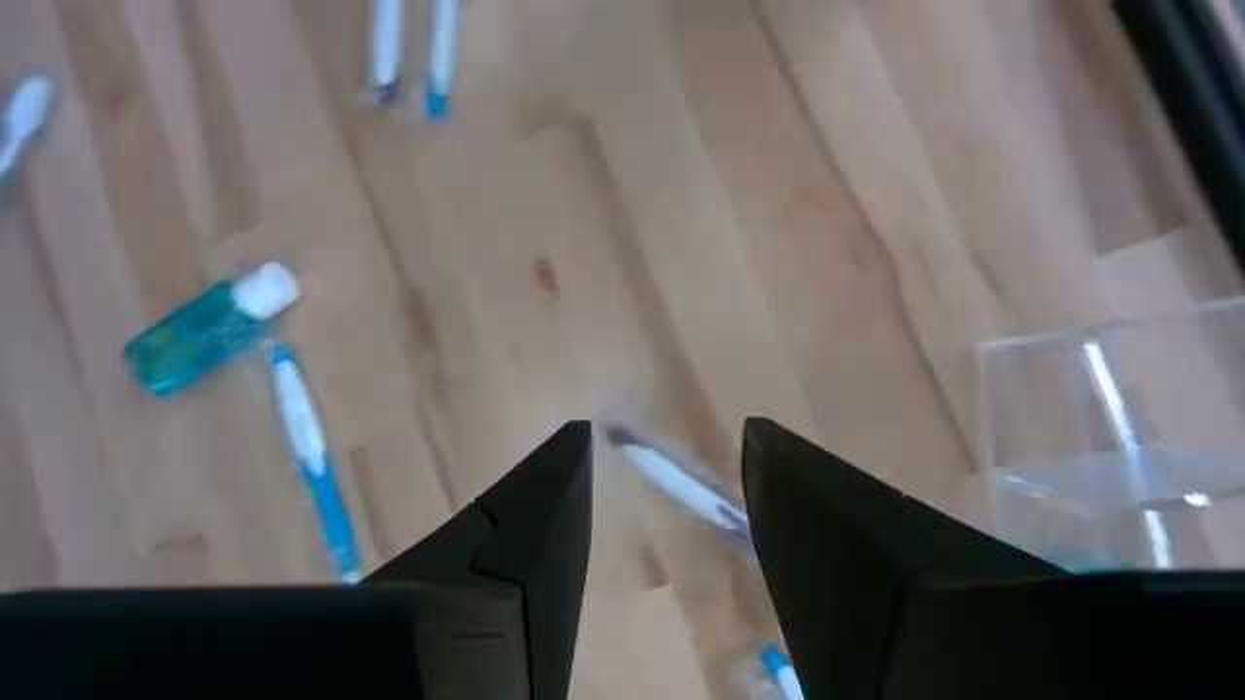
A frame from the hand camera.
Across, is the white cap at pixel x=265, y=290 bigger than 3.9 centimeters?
no
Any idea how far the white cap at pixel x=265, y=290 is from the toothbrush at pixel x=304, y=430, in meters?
It's about 0.072 meters.
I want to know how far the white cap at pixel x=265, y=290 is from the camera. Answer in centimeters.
Somewhere near 30.9 centimeters.
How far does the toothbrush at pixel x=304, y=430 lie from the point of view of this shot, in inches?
12.4 inches or so.
